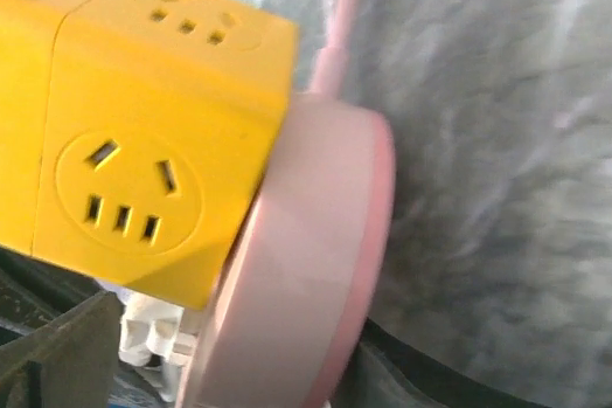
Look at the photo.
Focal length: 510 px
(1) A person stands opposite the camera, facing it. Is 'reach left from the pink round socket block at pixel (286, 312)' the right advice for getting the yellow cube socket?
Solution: No.
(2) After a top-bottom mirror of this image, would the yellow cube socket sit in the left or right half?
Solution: Left.
